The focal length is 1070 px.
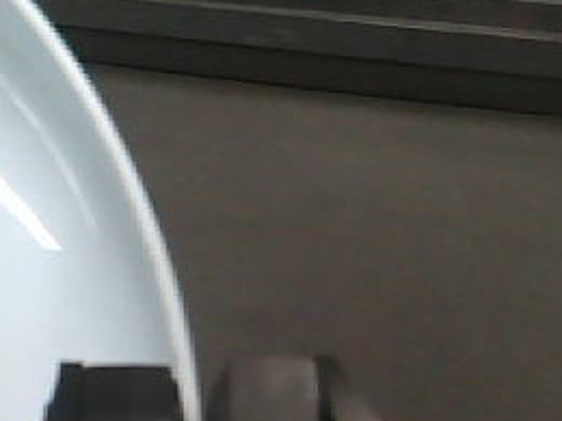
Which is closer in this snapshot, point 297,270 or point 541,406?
point 541,406

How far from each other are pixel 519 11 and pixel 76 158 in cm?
109.7

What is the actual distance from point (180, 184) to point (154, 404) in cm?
80.2

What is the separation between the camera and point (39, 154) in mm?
159

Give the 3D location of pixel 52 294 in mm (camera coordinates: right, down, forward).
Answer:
(-34, 13, 158)

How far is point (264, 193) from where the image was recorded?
892mm

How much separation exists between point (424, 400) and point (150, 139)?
1.365 feet

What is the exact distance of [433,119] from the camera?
3.483ft

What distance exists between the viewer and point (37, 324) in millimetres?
159

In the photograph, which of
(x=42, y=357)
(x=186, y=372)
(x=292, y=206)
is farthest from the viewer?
(x=292, y=206)

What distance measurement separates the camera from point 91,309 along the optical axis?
0.511ft

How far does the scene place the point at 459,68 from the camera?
1.09m

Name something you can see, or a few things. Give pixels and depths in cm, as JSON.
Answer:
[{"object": "grey-topped table", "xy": [537, 286], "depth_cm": 78.8}]

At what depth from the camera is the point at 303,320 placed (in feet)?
2.39

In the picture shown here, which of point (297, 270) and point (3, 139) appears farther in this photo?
point (297, 270)

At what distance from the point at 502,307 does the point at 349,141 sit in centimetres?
28.9

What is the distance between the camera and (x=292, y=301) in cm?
74.8

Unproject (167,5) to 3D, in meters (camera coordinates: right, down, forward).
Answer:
(-0.121, -0.220, 1.126)
